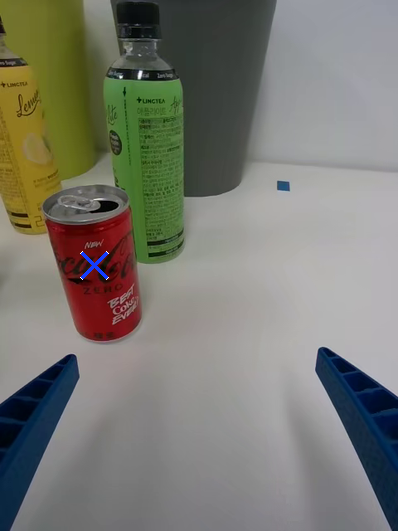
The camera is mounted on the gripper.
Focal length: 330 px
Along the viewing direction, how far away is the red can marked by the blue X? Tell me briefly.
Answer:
Depth: 19.9 centimeters.
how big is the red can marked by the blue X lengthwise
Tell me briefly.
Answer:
around 11.1 centimeters
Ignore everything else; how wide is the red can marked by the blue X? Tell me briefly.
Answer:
Looks like 5.0 centimeters.
